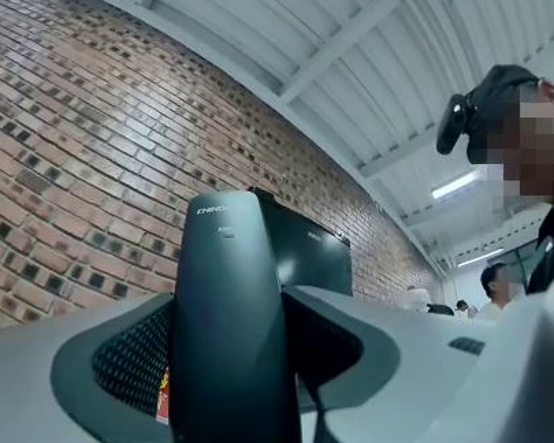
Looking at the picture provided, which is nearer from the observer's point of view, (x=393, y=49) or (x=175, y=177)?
(x=175, y=177)

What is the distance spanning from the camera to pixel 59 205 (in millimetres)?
413

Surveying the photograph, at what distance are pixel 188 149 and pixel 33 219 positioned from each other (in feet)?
2.22

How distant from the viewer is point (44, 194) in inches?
14.92

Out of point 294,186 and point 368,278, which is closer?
point 294,186

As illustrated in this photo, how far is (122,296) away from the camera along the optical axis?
0.51m

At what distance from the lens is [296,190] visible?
1.37 metres

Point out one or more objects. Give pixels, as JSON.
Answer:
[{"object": "handset", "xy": [229, 365]}]

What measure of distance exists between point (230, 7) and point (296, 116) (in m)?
1.15

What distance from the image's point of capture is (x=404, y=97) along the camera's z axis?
6.078 feet

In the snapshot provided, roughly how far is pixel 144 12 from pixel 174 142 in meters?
1.31

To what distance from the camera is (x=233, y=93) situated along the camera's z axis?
1.26 metres

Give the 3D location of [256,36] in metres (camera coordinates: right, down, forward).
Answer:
(-0.093, -1.606, 1.385)

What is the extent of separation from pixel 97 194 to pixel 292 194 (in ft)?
3.48

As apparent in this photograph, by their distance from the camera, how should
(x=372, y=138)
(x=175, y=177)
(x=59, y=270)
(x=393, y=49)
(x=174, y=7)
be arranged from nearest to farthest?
(x=59, y=270) → (x=175, y=177) → (x=174, y=7) → (x=393, y=49) → (x=372, y=138)

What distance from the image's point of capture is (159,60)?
33.85 inches

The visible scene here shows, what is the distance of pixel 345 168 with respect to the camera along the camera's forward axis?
2234 millimetres

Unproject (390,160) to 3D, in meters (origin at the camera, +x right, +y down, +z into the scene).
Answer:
(1.439, -0.710, 2.463)
